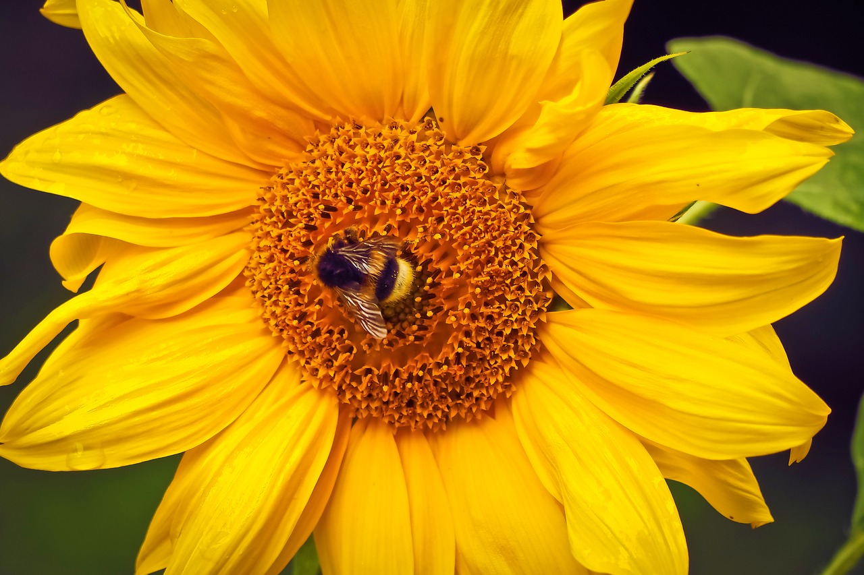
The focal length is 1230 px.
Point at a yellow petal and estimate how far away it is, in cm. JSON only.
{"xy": [669, 169], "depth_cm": 18.9}
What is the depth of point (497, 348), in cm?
21.2
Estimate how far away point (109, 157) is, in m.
0.21
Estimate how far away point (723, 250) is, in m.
0.19
